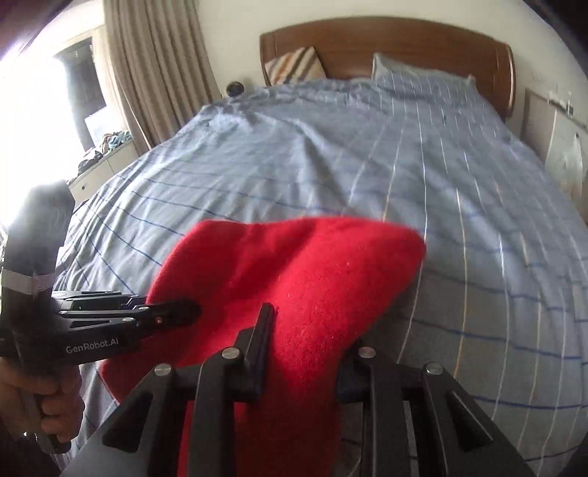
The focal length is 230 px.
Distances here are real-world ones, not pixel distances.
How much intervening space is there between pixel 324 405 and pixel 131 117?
205.2 cm

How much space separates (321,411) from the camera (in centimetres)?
6.6

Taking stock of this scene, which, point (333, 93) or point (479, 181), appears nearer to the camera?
point (479, 181)

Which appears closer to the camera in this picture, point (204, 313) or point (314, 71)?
point (204, 313)

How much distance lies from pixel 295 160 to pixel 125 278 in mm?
333

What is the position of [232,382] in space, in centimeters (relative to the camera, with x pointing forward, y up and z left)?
(6.5, -4.5, 2.2)

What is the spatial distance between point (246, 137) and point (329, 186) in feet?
1.254

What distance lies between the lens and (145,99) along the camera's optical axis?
1.183 meters

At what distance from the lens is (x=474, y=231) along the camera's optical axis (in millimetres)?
195

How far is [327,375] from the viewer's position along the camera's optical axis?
71 mm

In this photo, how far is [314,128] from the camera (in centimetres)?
49.8

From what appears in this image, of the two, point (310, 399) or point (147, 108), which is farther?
point (147, 108)

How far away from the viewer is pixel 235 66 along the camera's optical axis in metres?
1.477

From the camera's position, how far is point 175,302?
0.456ft

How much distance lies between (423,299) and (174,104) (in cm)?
220.0

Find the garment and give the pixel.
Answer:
[294,275]

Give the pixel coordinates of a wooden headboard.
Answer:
(386, 40)

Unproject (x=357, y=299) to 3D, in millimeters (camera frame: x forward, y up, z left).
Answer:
(97, -22, -27)

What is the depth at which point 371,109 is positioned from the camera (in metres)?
0.651
